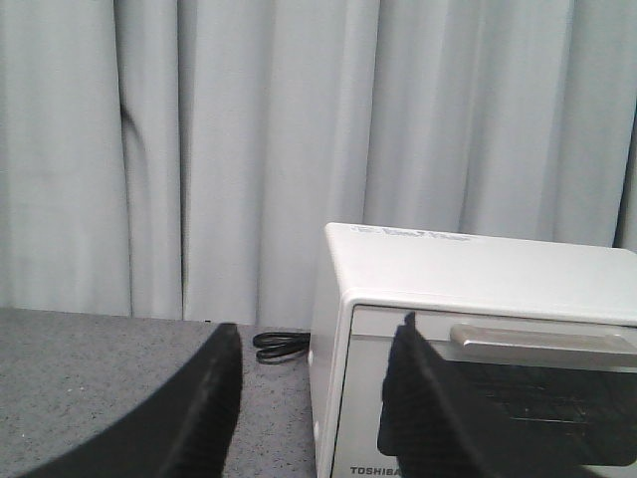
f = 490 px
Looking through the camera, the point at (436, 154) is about 66.6 centimeters away.
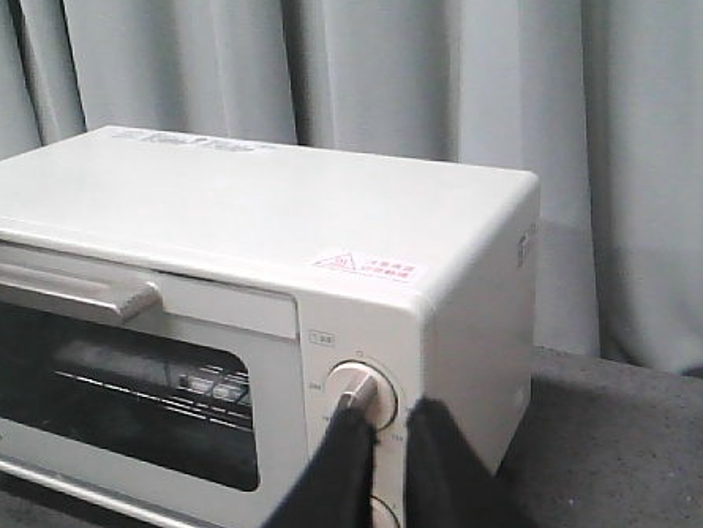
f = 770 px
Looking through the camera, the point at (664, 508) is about 49.3 centimeters away.
